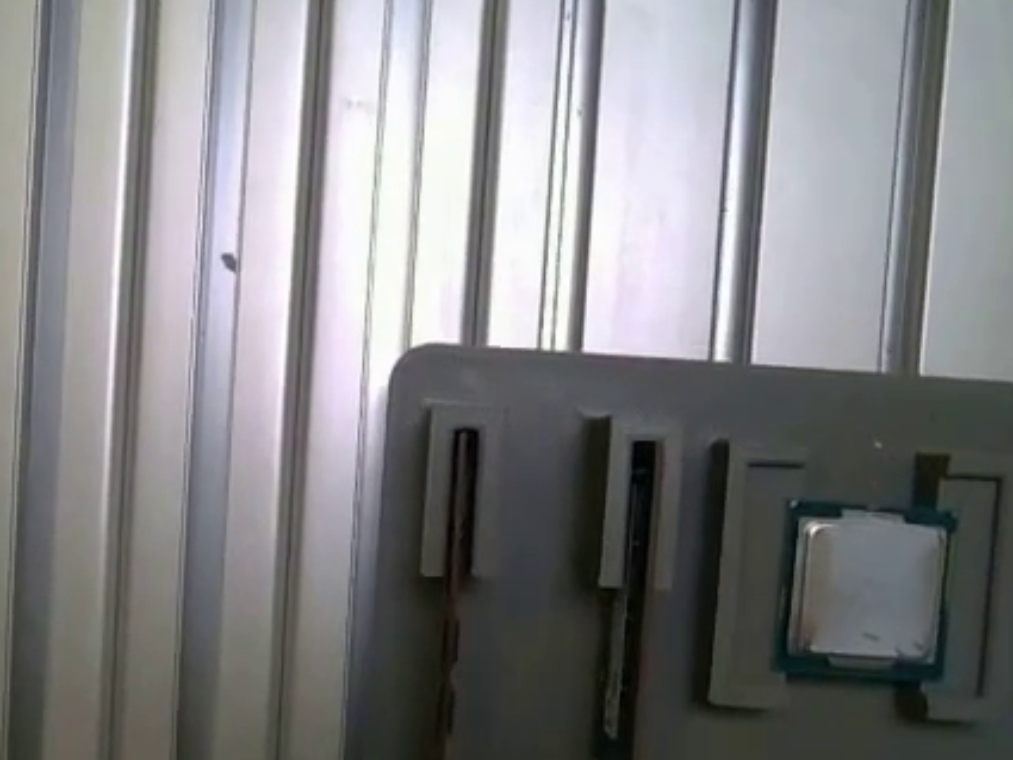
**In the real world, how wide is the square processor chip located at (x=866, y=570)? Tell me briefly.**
Somewhere near 34 millimetres.

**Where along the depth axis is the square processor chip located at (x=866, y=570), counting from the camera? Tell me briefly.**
Estimated at 198 millimetres.

